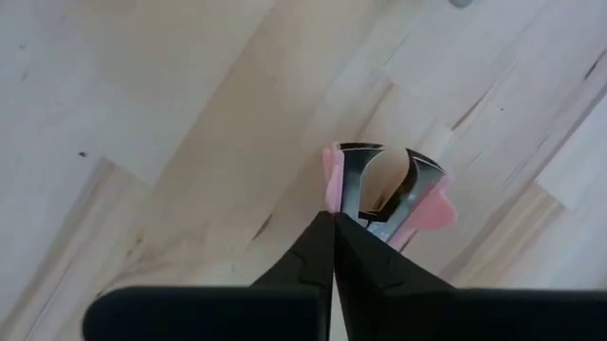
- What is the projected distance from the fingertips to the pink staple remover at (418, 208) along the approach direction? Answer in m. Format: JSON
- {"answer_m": 0.01}
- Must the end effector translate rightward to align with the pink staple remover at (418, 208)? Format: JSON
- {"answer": true}
